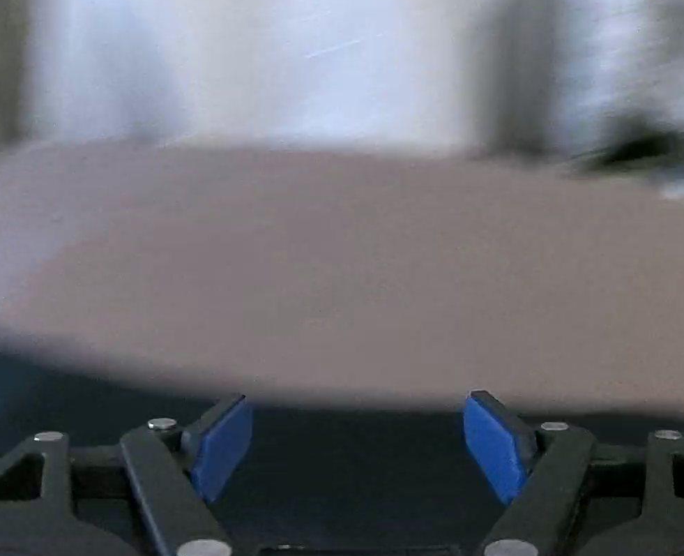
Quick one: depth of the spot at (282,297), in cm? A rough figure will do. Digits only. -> 37
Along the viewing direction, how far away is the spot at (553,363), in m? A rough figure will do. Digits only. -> 0.33
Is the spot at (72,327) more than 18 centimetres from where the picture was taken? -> yes
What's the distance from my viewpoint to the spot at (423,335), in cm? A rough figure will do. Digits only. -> 35
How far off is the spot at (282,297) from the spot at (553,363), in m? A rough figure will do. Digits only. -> 0.19
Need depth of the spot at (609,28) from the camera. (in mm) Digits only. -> 643
